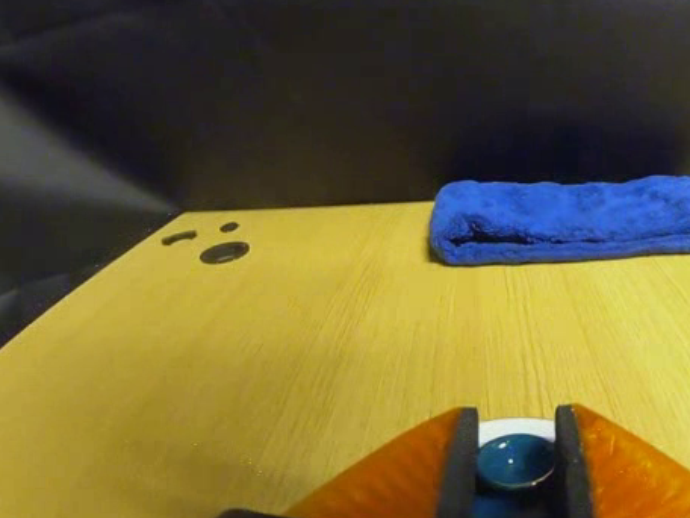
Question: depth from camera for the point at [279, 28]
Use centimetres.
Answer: About 46.1 centimeters

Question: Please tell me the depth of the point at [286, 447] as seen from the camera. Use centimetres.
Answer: About 25.0 centimeters

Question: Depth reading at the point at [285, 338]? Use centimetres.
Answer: About 36.6 centimeters

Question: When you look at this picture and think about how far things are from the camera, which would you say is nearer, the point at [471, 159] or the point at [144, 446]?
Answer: The point at [144, 446]

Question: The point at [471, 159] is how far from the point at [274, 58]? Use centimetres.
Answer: About 25.7 centimeters

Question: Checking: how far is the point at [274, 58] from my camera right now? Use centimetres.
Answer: About 48.7 centimeters

